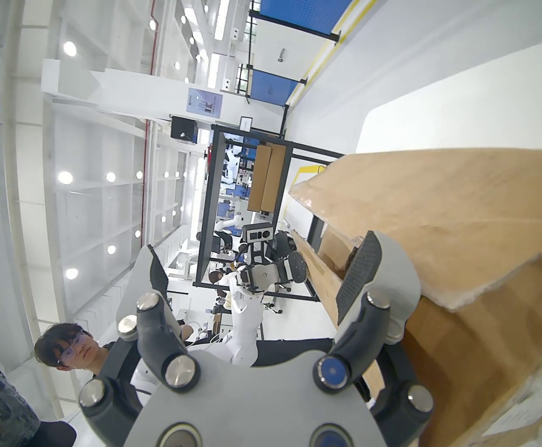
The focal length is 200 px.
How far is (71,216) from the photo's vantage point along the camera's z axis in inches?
137.74

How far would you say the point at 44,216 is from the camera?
2946mm

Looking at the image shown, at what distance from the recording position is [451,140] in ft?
1.06

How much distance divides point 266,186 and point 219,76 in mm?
5854

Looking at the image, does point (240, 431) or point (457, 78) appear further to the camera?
point (457, 78)

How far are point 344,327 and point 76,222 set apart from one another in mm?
5028

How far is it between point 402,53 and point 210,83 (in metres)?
5.31

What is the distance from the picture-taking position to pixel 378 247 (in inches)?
3.36

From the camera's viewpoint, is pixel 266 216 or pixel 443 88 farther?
pixel 266 216

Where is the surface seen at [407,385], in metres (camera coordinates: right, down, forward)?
(0.046, 0.052, 0.066)

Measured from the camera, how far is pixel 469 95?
0.962 ft

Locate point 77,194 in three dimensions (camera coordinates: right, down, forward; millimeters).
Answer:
(-3455, -639, 3547)

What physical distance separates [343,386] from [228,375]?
0.111 feet

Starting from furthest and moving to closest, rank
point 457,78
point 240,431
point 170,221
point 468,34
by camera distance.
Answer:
point 170,221, point 468,34, point 457,78, point 240,431

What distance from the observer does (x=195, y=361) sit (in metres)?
0.06

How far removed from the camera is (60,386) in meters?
3.25

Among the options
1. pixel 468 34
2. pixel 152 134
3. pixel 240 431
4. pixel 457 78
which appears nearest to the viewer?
pixel 240 431

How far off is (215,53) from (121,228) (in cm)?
501.3

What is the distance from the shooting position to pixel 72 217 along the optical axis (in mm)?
3534

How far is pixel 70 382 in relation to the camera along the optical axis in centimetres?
325.0

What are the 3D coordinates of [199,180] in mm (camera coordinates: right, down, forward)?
(-2064, -1423, 6061)

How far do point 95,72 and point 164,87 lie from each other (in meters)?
1.23

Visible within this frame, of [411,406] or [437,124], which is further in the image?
[437,124]
